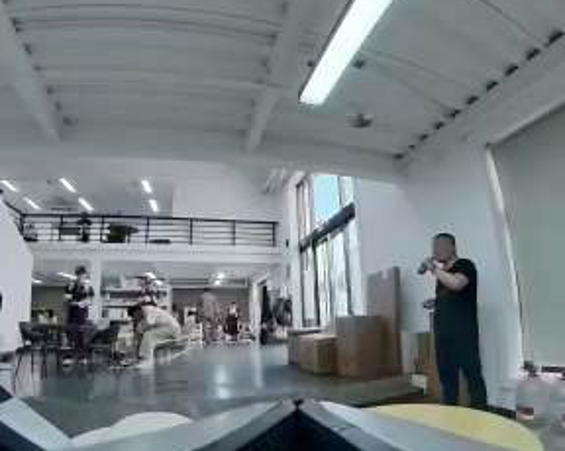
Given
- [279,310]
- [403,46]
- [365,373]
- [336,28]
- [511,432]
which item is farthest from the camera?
[279,310]

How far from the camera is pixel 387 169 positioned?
3.375m

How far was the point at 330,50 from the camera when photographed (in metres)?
1.551

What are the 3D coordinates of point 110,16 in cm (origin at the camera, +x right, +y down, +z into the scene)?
(-107.0, -132.3, 155.3)

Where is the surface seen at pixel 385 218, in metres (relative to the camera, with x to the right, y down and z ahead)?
(1.346, -0.107, 3.764)

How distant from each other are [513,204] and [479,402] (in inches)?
66.30

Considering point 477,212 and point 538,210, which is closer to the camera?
point 538,210

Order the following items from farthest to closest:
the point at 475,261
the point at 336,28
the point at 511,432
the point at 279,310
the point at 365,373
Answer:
1. the point at 279,310
2. the point at 365,373
3. the point at 475,261
4. the point at 336,28
5. the point at 511,432

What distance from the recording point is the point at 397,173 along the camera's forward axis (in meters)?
3.402

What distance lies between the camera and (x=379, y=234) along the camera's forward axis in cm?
386.2

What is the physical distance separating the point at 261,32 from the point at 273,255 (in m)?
3.849

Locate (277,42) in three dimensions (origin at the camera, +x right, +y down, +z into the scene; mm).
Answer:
(-41, -1178, 1781)

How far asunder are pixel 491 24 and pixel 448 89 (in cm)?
71.2

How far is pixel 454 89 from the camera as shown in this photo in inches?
87.90

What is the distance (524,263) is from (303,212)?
381.3cm

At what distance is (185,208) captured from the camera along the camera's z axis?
198.10 inches

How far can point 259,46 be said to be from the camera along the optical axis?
191.4 centimetres

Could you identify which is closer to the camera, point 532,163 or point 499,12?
point 499,12

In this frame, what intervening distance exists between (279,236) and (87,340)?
344.2 centimetres

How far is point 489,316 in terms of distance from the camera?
2.136 meters

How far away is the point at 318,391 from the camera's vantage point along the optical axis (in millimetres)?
2567

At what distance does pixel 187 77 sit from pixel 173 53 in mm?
196

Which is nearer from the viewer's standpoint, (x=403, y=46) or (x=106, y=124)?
(x=403, y=46)
